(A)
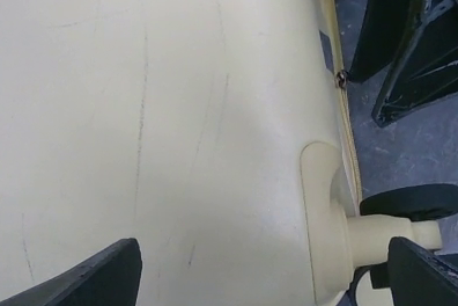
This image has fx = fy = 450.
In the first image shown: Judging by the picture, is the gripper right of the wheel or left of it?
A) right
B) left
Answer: B) left
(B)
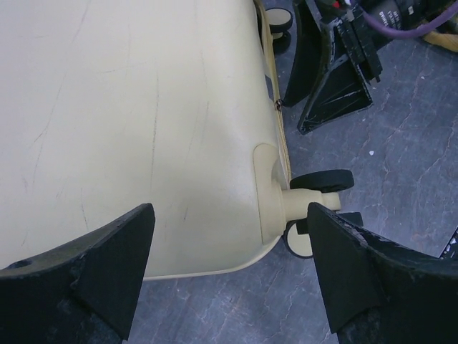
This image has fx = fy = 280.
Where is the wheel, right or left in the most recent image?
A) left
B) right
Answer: B) right
